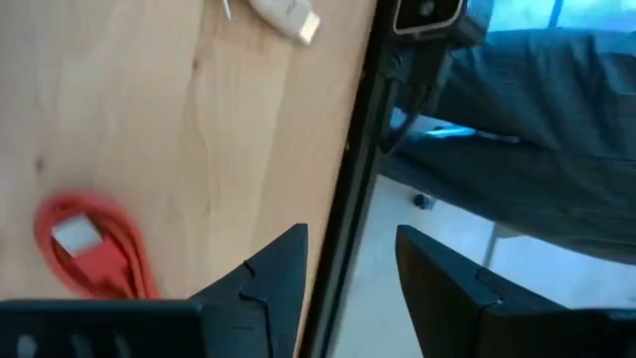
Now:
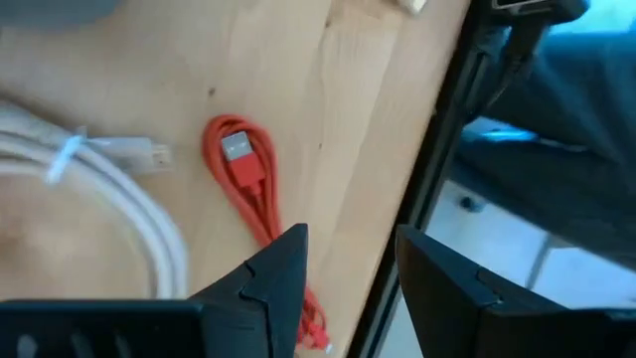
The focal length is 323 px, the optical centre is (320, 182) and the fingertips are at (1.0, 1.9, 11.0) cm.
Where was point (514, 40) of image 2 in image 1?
[417, 67]
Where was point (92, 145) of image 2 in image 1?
out of view
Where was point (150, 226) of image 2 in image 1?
out of view
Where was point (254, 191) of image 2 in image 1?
[116, 281]
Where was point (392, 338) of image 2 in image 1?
out of view
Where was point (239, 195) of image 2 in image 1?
[92, 292]
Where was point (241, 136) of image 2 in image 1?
[82, 221]
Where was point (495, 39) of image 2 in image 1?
[400, 63]
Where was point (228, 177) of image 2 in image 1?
[69, 276]
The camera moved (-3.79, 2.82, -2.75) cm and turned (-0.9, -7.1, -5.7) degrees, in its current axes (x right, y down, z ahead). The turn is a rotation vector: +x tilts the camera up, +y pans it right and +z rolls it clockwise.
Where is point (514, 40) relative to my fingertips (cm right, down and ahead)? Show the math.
Match in image 1: (417, 67)
Lens distortion: small
Corrected for the turn = (417, 67) rotated by (0.9, 7.1, 5.7) degrees = (475, 68)
Shift in x = 475 - 514 = -39 px
Pixels from centre = 475 - 320 = 155 px
Depth = (focal length * move right - pixels from centre * move ahead) / shift = (323 * (-3.79) - 155 * (-2.75)) / (-39) = (-1224.17 - (-426.25)) / (-39) = -797.92 / (-39) = 20.5 cm
Right of the camera: about 12.5 cm
Down from the camera: about -9.1 cm
From the fingertips = (right, down, depth) - fingertips = (12.5, -9.1, 20.5) - (1.0, 1.9, 11.0) = (11.5, -11.0, 9.5) cm
Would closing now pinch that exact spot? no
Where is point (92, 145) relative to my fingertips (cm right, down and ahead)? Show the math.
Match in image 1: out of view, so can't triangulate
Depth by eye: about 14.5 cm
Right of the camera: about -10.4 cm
Down from the camera: about -1.7 cm
From the fingertips = (right, down, depth) - fingertips = (-10.4, -1.7, 14.5) - (1.0, 1.9, 11.0) = (-11.4, -3.6, 3.5) cm
Would closing now pinch that exact spot? no
